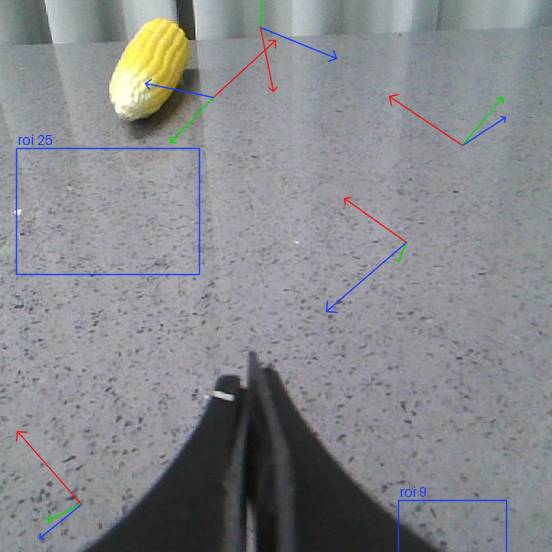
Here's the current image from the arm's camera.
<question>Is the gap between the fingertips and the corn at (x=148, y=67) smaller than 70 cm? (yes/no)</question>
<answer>Yes</answer>
